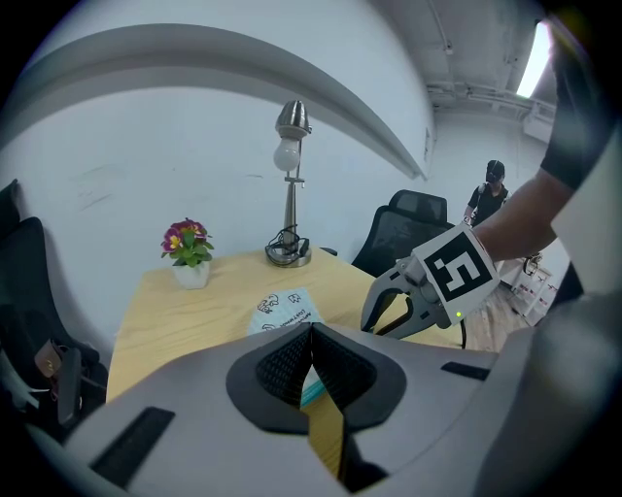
Q: Is the point at <253, 264> further away from the camera than the point at <190, 287>?
A: Yep.
Q: How much farther from the viewer is the point at <434, 172> than the point at <246, 317>? Use a full sentence.
A: The offset in depth of the point at <434, 172> relative to the point at <246, 317> is 1.991 metres.
Q: The point at <326, 174> is further than the point at <293, 182> by how much? Use a full sentence.
A: The extra depth of the point at <326, 174> over the point at <293, 182> is 0.429 metres.
Q: How far into the scene is the point at <324, 142>, counting from the camera? Use a full sentence.
A: Along the camera's viewing axis, the point at <324, 142> is 0.725 metres out.
Q: How far does the point at <253, 264> sit from the point at <293, 182>? Use a full sentence.
A: From the point at <293, 182> to the point at <253, 264> it is 0.268 metres.
